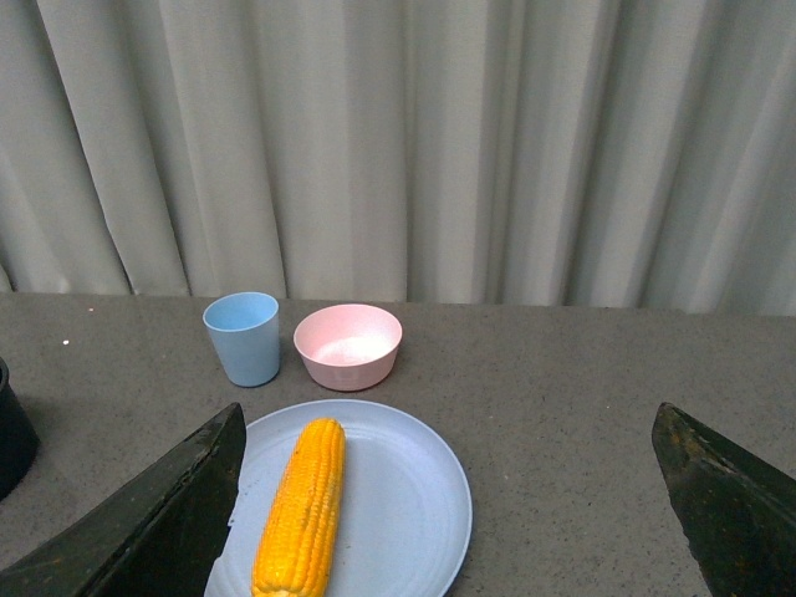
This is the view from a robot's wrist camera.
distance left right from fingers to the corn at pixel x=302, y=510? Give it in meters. 0.076 m left, approximately.
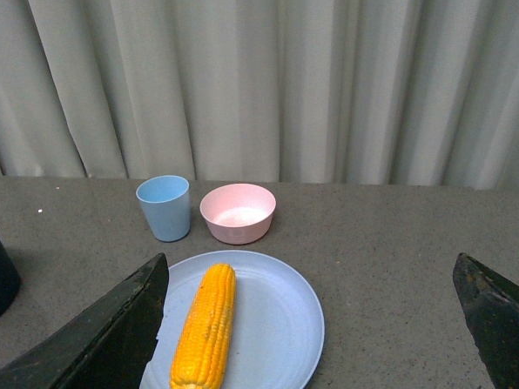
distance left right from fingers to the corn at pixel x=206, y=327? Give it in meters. 0.078 m left, approximately.
